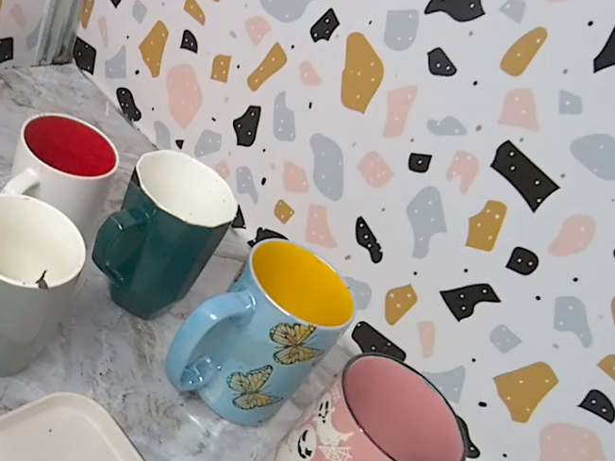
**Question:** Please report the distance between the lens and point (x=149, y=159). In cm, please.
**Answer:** 49.4 cm

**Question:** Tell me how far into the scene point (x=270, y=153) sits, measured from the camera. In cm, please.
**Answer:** 69.6 cm

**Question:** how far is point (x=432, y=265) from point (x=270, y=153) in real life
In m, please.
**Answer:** 0.193 m

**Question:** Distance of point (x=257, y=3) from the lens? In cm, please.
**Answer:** 67.4 cm

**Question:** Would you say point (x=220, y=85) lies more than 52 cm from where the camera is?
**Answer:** yep

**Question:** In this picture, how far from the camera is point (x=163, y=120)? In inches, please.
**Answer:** 29.9 in

